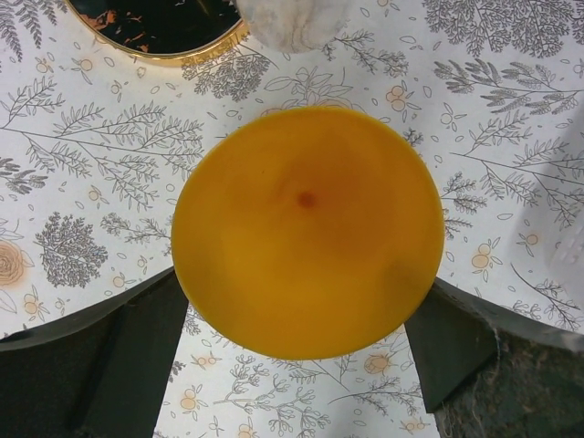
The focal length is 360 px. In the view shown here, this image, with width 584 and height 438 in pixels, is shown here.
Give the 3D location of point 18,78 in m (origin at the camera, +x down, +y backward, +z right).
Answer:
(-0.108, -0.264, -0.207)

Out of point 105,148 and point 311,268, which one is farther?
point 105,148

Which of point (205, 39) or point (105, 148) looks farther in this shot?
point (105, 148)

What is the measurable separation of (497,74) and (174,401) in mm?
367

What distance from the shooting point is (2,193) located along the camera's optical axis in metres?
0.280

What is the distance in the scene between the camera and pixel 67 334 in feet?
0.246

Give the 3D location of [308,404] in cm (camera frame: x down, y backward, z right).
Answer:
(15.6, -30.6, 1.2)

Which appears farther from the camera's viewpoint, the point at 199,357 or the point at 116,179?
the point at 199,357

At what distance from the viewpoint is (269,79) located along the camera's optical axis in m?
0.260

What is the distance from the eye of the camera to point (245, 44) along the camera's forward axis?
256 mm

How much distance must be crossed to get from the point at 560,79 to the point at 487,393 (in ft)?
0.884

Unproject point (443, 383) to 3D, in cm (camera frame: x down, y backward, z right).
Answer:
(4.7, -10.4, 4.3)

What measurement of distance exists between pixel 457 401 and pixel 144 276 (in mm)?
256

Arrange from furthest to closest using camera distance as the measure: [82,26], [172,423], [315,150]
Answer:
1. [172,423]
2. [82,26]
3. [315,150]

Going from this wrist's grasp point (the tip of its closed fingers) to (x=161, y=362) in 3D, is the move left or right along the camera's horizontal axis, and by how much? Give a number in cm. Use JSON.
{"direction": "left", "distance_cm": 4.4}

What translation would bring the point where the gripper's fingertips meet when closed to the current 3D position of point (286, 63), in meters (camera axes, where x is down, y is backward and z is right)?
(-0.134, -0.108, -0.005)

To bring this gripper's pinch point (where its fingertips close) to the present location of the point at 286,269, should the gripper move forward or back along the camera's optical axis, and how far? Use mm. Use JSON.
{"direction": "back", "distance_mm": 24}

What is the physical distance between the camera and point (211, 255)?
121 mm

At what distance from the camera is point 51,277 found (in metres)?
0.292

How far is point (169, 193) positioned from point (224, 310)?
17.9 cm

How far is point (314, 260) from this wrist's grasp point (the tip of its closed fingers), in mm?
26

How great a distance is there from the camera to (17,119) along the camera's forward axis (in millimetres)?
269

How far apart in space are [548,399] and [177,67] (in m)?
0.277

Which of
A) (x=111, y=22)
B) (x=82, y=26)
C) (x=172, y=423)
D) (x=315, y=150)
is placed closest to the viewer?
(x=315, y=150)

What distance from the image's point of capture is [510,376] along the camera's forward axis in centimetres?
7.0

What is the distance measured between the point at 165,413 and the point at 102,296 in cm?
11.8

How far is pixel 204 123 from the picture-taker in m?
0.266
